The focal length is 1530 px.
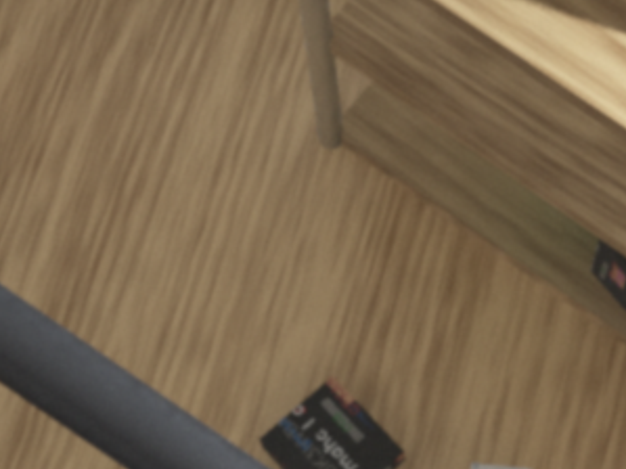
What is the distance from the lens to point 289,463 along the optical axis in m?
1.138

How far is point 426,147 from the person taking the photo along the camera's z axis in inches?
49.02

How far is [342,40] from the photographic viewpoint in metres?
1.115

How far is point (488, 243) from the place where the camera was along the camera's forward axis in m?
1.216

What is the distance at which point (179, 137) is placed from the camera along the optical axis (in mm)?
1281

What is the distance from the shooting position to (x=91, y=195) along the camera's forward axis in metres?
1.266
